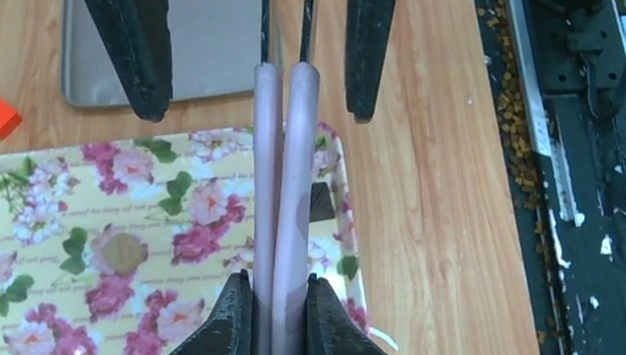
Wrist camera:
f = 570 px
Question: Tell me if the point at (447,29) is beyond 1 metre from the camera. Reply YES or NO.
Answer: NO.

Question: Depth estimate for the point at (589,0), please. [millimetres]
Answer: 476 millimetres.

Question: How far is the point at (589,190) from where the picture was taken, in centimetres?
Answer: 44 centimetres.

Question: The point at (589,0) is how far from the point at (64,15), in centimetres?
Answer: 44 centimetres.

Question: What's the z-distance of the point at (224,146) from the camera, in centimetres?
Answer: 45 centimetres.

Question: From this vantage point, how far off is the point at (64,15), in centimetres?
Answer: 50 centimetres.

